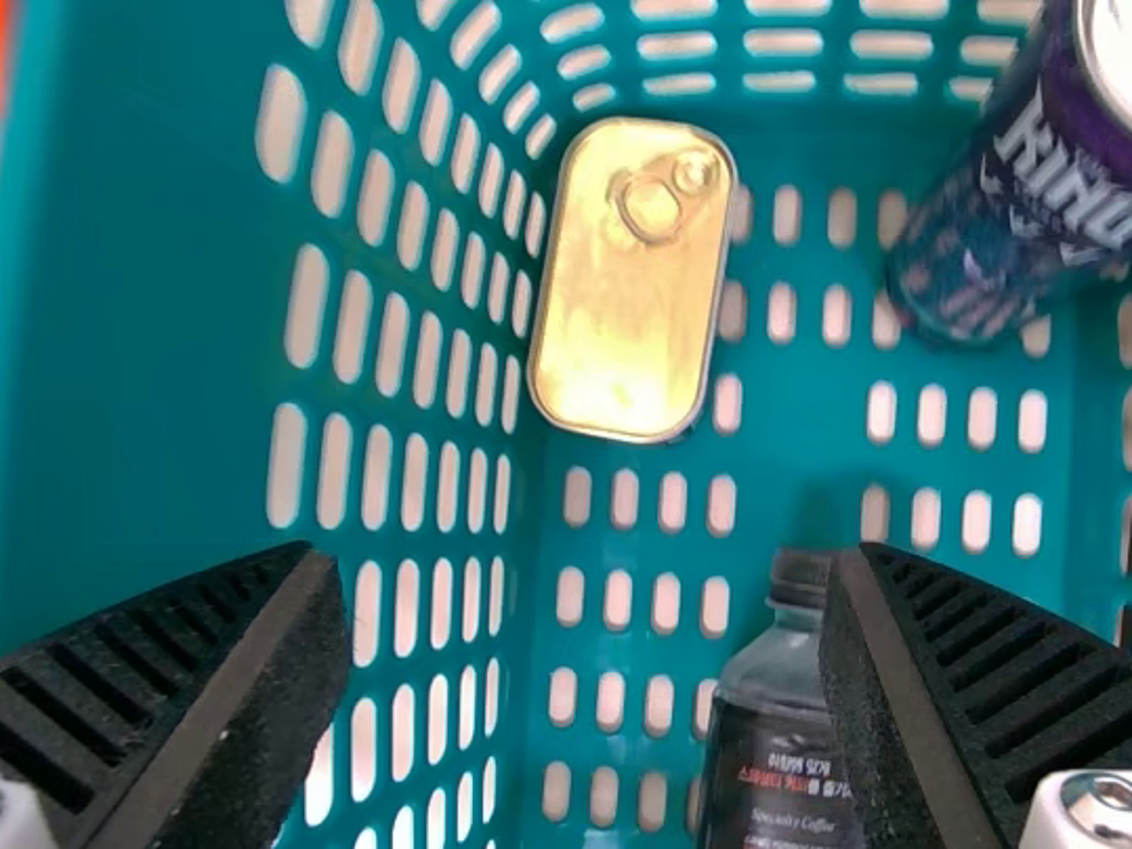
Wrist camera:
Prompt: Were the photo reflected across its vertical midline, where would the basket at column 265, row 257 end up, right or left?
Response: Right.

Prompt: If the robot turns its camera a little to the left, does the basket at column 265, row 257 move toward the middle of the view?
Response: Yes.

